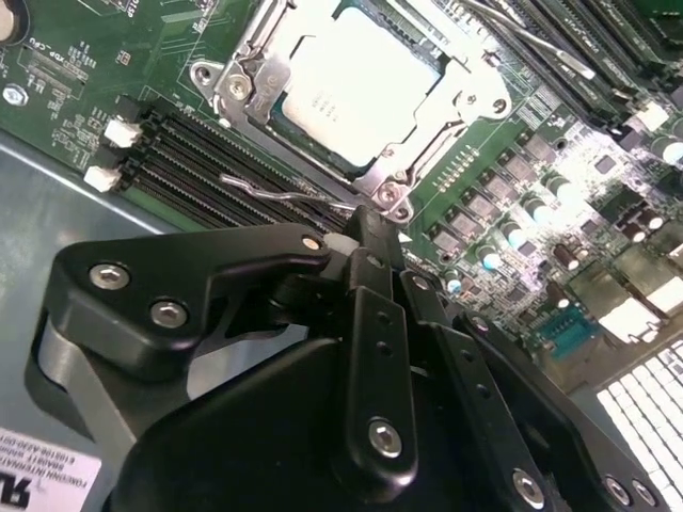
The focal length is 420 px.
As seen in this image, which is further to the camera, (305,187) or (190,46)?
(305,187)

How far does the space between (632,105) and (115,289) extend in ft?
0.563

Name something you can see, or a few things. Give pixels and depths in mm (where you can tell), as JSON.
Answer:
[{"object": "thin wire retention lever", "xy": [280, 195]}, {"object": "cpu", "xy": [358, 85], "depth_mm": 148}]

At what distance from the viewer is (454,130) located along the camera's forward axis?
0.526 feet

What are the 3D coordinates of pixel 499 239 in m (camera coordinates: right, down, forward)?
(0.073, -0.007, 0.192)

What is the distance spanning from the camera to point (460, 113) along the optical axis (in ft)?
0.514

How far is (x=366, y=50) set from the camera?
142 mm

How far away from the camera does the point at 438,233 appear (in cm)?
18.3

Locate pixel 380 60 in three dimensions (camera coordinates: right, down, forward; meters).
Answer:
(0.014, -0.066, 0.144)

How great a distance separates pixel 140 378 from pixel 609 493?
0.277 feet

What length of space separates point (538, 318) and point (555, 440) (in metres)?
0.142

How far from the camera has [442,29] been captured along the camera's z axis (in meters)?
0.144

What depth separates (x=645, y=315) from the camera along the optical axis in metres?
0.180

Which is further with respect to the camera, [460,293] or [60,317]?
[460,293]

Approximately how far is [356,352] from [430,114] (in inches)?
4.28

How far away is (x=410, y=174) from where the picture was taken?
0.555 feet

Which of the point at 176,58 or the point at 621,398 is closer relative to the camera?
the point at 176,58

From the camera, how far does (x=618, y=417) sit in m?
0.181
